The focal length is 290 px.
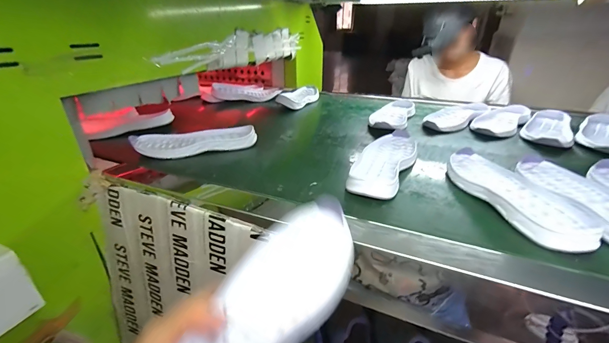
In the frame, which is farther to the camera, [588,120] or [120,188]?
[588,120]

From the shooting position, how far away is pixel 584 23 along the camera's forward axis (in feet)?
3.79

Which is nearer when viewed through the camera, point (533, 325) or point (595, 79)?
point (533, 325)

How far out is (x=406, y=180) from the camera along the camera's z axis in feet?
1.41

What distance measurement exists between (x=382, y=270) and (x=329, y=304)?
0.54 m

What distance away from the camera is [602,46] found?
115.7cm

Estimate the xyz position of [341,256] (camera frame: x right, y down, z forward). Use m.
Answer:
(0.033, 0.074, 0.250)

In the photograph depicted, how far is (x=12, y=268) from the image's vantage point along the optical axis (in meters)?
0.33

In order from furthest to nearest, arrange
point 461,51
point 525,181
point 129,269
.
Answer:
point 461,51 > point 129,269 > point 525,181

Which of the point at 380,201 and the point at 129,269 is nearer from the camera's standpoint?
the point at 380,201

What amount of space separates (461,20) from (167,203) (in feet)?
3.78

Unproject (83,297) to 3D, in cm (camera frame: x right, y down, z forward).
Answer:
(-35.0, 20.0, 45.2)

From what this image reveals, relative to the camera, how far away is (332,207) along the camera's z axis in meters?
0.27

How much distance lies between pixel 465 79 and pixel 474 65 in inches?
2.55

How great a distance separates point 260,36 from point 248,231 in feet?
2.03

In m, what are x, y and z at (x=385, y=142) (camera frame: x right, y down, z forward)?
(0.152, -0.054, 0.535)

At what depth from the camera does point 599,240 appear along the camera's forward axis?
291 millimetres

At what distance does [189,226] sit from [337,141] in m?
0.33

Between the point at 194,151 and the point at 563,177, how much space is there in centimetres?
58.8

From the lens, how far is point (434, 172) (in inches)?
17.96

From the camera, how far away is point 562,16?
120.2 centimetres

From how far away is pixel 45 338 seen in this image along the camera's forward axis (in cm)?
41.3

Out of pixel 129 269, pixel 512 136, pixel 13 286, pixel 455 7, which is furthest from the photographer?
pixel 455 7
